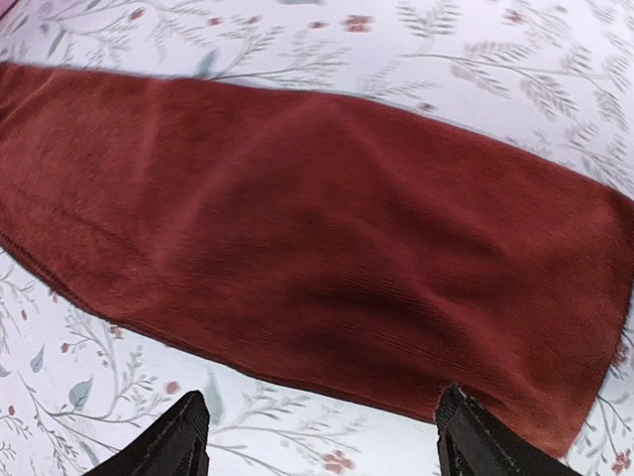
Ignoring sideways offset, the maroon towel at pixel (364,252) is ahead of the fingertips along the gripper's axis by 64 mm.
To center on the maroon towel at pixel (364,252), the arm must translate right.
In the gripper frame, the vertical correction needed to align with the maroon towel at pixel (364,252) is 20 mm up.
